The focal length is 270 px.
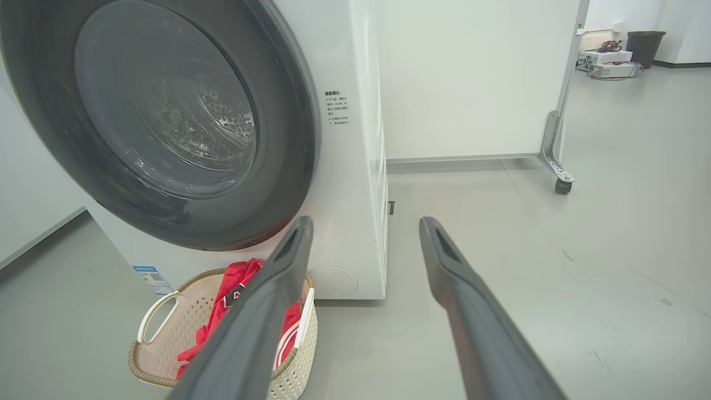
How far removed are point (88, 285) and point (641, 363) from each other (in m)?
1.33

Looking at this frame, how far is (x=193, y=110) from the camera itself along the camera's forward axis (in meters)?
0.43

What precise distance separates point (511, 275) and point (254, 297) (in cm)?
70.5

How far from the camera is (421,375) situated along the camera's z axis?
47.2 cm

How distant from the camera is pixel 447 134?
974 millimetres

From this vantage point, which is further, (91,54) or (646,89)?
(646,89)

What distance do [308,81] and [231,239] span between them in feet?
0.94

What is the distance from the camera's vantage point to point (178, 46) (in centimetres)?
36.9

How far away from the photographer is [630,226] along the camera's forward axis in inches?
27.96

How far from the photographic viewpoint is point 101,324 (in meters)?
0.65

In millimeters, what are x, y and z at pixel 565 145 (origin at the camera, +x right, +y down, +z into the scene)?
(910, -232, 1151)

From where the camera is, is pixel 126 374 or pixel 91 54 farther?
pixel 126 374

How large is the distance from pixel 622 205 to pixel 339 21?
3.192ft

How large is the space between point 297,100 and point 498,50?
2.478 ft

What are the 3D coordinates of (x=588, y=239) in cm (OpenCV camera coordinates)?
(61.4, 10.6, 69.6)

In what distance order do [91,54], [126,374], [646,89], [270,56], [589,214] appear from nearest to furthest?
1. [270,56]
2. [91,54]
3. [126,374]
4. [589,214]
5. [646,89]

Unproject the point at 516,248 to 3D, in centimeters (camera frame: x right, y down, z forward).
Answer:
(42.5, 12.9, 70.5)

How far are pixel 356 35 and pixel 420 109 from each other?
26.03 inches

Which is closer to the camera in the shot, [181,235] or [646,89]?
[181,235]

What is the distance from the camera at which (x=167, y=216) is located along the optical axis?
18.30 inches

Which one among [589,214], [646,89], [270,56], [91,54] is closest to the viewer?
[270,56]

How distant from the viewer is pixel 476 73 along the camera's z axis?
32.96 inches

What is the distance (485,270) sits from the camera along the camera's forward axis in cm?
65.7
